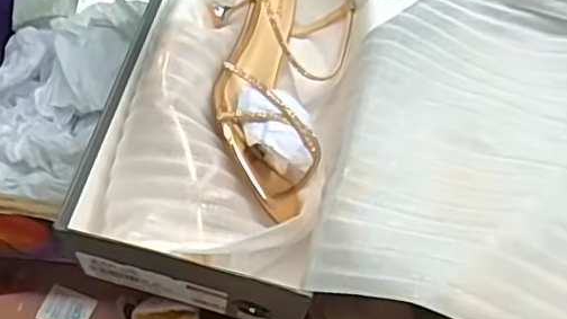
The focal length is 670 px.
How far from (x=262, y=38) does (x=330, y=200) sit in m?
0.14

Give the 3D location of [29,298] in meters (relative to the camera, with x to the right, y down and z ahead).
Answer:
(-0.233, 0.127, 0.596)

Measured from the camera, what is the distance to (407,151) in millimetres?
420

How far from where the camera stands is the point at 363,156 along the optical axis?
415mm

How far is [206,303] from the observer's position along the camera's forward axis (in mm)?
433

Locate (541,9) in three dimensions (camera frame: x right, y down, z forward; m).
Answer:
(0.181, -0.105, 0.489)

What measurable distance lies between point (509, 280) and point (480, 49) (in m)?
0.17

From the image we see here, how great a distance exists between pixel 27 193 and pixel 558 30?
407mm

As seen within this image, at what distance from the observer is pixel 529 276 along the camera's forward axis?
1.270 feet

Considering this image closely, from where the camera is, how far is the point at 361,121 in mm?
426

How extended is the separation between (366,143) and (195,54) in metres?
0.14

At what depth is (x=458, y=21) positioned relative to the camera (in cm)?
48.5

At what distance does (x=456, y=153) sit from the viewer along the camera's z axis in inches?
16.54

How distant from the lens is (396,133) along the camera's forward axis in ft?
1.39

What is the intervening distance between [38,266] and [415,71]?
37.5 centimetres

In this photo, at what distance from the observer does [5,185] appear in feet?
1.63

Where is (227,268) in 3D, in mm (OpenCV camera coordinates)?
(-38, 74, 450)

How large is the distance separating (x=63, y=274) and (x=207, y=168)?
246 millimetres
